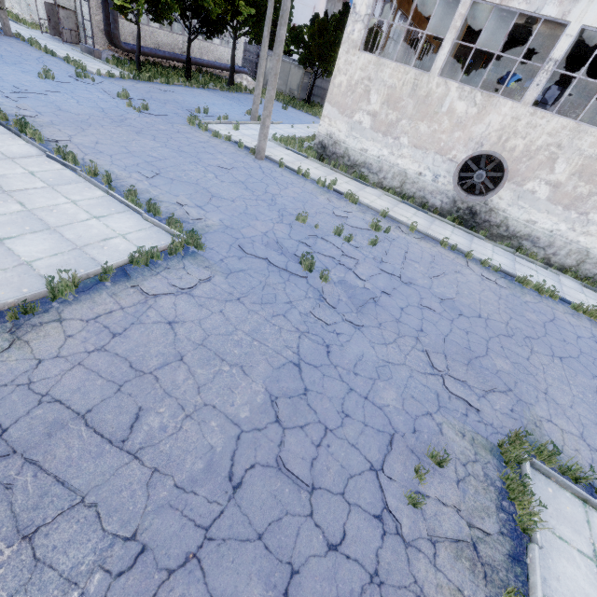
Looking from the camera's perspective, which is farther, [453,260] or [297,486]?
[453,260]

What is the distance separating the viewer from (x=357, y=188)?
622 inches

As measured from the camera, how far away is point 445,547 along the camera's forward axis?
416 centimetres

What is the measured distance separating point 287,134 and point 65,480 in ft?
73.5

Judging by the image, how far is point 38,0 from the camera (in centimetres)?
2588

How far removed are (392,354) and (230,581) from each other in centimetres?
490

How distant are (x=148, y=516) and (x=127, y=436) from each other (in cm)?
108

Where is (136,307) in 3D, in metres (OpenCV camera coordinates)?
(-3.20, 0.18, 5.91)

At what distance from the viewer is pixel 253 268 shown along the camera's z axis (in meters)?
7.94

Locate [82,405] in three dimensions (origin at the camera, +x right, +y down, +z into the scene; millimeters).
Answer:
(-3111, 1539, 4301)

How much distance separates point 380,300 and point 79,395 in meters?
6.92

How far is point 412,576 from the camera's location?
12.5 feet

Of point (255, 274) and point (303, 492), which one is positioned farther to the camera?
point (255, 274)

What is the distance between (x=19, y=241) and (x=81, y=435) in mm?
5003

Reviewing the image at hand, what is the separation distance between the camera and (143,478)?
3811 millimetres

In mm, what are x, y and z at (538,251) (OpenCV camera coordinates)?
(11618, -2278, 14438)

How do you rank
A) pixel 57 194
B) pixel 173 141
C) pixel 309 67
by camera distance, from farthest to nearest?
pixel 309 67 → pixel 173 141 → pixel 57 194

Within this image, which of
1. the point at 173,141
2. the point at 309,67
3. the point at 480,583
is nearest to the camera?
the point at 480,583

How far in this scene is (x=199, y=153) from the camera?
13.5m

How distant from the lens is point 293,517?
3951 millimetres

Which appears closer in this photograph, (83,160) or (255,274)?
(255,274)

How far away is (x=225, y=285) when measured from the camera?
7098mm

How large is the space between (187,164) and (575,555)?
14.9 metres
